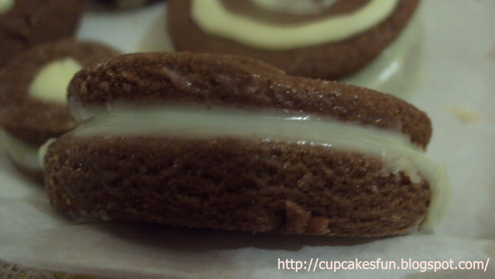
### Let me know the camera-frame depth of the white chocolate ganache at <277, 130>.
~7.9 centimetres

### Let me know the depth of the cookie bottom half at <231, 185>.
~7.8 centimetres

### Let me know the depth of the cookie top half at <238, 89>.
~7.8 centimetres

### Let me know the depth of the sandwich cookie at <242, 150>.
~7.7 centimetres

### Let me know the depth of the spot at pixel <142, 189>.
~8.0 centimetres

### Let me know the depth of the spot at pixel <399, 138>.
~9.0 centimetres

